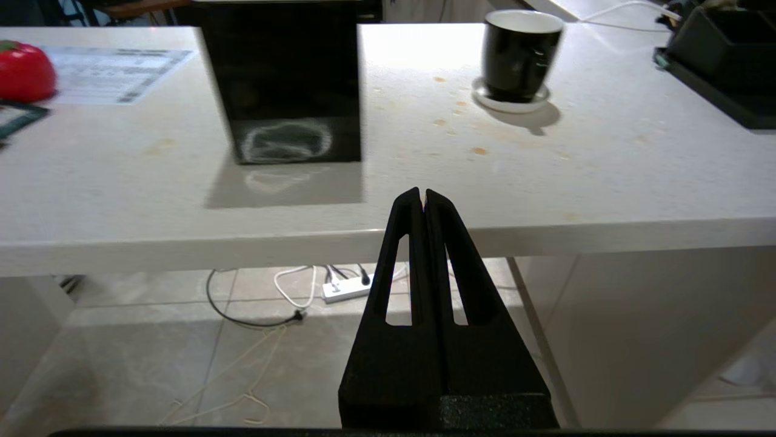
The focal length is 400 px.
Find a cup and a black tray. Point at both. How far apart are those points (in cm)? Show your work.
Cup: pixel (524, 32), depth ≈ 44.8 cm
Black tray: pixel (750, 110), depth ≈ 51.4 cm
Offset in the image plane ≈ 33.1 cm
Depth offset = 51.4 - 44.8 = 6.6 cm
Total distance = sqrt(offset in the image plane^2 + depth offset^2) = sqrt(33.1^2 + 6.6^2) = 33.8 cm
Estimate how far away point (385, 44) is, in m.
0.722
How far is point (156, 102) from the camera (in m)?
0.539
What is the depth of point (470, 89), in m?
0.575
